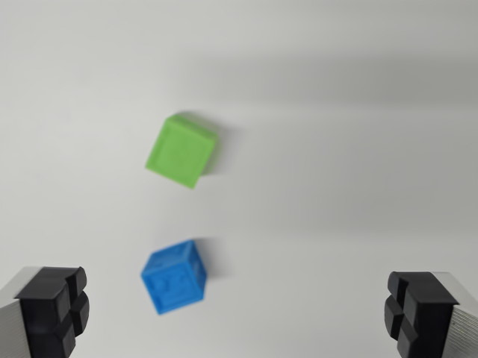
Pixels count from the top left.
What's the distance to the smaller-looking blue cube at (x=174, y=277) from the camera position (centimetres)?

40.7cm

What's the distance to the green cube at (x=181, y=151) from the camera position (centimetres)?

37.5cm

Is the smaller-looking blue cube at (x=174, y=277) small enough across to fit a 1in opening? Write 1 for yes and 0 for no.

0

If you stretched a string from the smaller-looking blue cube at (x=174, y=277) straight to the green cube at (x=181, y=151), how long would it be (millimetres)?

137mm

